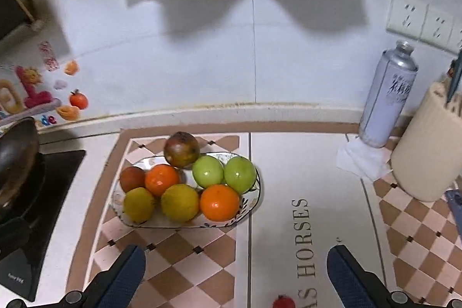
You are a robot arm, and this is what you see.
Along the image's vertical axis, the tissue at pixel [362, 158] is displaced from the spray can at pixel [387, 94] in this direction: down.
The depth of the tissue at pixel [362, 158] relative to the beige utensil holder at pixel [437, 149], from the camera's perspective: farther.
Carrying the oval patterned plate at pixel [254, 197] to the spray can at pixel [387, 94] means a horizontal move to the right in the frame.
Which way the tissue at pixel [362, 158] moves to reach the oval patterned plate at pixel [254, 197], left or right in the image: left.
